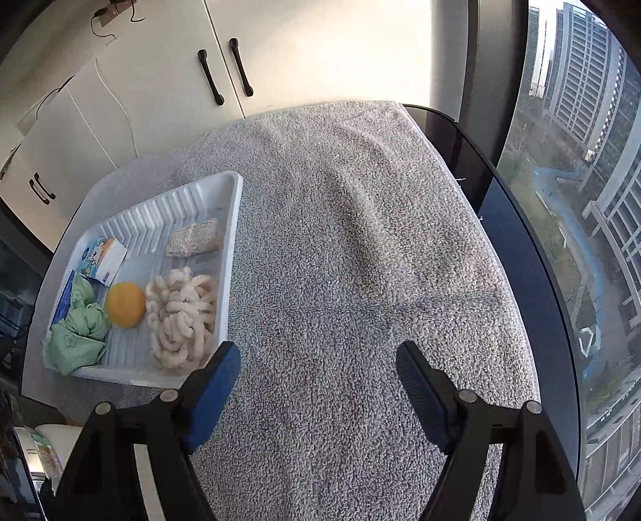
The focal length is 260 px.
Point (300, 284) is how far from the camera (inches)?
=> 7.1 in
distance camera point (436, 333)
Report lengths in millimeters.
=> 146 mm
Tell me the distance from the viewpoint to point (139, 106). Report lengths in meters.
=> 0.361 m
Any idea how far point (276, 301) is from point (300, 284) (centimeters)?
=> 2.1 cm
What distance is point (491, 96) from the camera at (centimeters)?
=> 32.1 cm
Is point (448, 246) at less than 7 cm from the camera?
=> Nope
